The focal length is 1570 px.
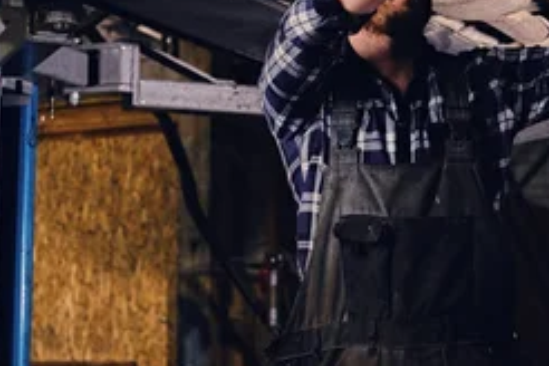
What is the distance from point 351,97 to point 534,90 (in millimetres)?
353

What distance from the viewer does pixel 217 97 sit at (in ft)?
17.0

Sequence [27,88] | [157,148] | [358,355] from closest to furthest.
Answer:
1. [358,355]
2. [27,88]
3. [157,148]

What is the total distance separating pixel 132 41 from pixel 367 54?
2764mm

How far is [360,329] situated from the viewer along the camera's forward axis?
258 cm

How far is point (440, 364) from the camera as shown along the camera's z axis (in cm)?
256

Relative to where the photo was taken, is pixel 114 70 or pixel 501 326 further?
pixel 114 70

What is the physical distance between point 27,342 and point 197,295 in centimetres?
326

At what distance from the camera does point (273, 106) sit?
2.76 meters

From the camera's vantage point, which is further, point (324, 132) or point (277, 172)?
point (277, 172)

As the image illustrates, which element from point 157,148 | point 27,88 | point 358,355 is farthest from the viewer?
point 157,148

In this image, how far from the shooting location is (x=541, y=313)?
8.38 metres

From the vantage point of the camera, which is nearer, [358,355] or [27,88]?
[358,355]

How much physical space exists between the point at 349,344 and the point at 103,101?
5.26m

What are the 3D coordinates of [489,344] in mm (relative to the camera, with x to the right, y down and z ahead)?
(358, 269, 2626)

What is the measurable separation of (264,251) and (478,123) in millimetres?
5520

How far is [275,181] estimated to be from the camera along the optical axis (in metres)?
8.45

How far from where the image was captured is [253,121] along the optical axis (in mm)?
8564

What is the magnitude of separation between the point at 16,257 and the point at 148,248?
3.15 meters

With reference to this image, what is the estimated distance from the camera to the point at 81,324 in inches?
304

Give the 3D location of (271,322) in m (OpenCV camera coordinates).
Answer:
(-0.02, 0.66, 7.52)

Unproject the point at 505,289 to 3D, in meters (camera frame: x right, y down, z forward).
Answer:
(0.39, 0.18, 2.68)

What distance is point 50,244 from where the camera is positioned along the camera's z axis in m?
7.81
